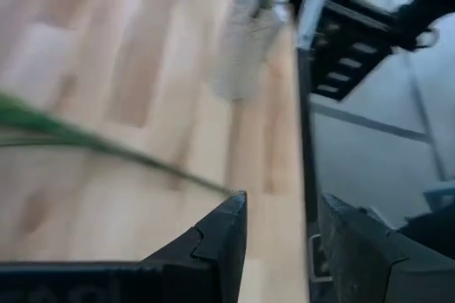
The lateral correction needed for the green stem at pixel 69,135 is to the left.
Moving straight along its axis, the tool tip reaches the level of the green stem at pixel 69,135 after 0.151m.
